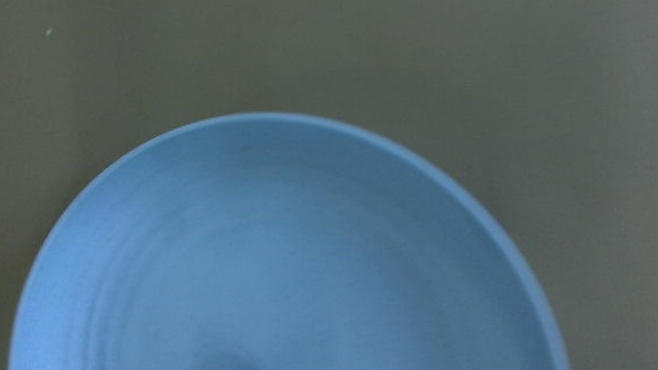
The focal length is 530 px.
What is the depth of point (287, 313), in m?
0.221
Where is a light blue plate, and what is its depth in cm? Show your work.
Position in the image: (284, 249)
Endpoints: (41, 250), (516, 250)
Apparent size = 516 - 41 = 475 px
Actual size ~ 19.1 cm
Depth = focal length * actual size / apparent size = 530 * 19.1 / 475 = 21.3 cm
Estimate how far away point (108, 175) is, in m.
0.219
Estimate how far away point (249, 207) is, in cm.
22.6
